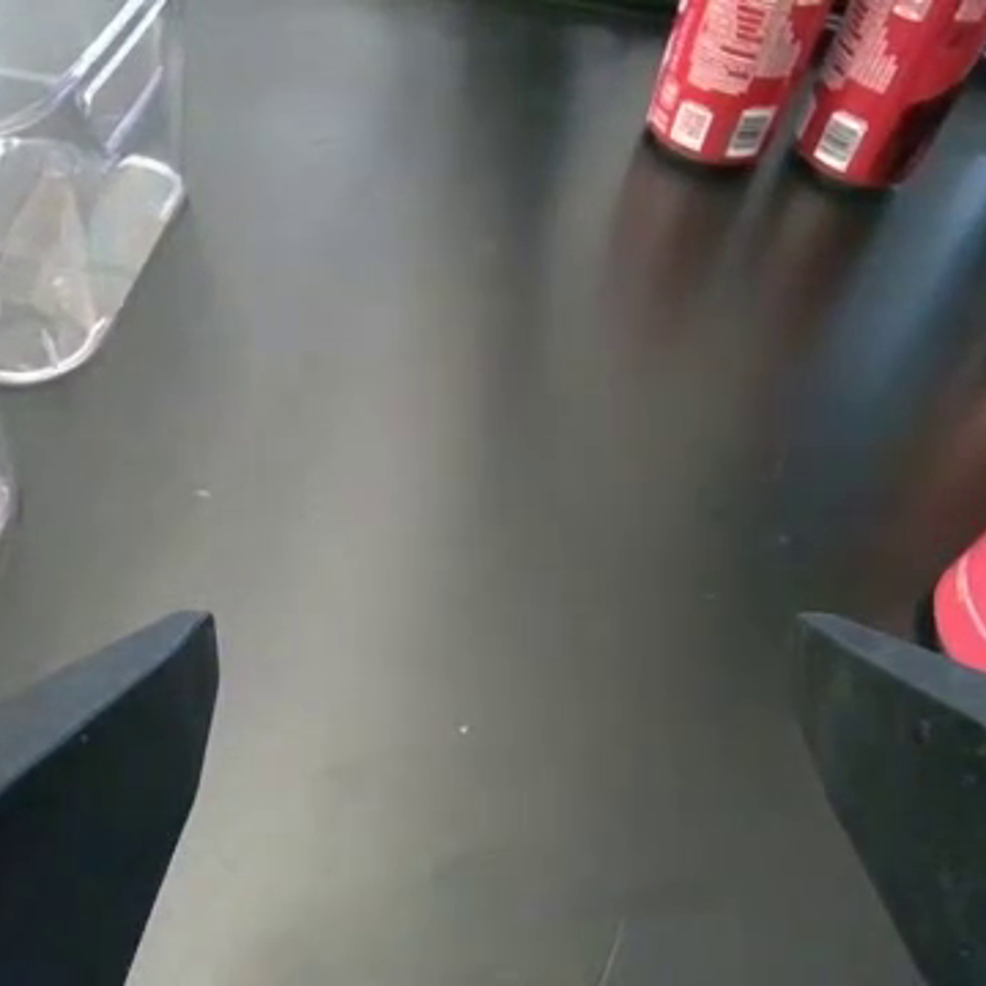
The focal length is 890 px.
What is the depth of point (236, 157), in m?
0.409
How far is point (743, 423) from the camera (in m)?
0.342
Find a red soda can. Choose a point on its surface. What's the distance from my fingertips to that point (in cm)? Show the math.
Where the fingertips would meet: pixel (519, 661), depth: about 11.0 cm
Red soda can: pixel (743, 42), depth: about 38.7 cm
Ahead = object depth - fingertip depth = 38.7 - 11.0 = 27.7 cm
Right of the fingertips: about 12.4 cm
Down from the fingertips: about -22.3 cm
Distance = sqrt(ahead^2 + right^2 + down^2) = sqrt(27.7^2 + 12.4^2 + (-22.3)^2) = 37.7 cm
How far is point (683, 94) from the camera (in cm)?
41.6
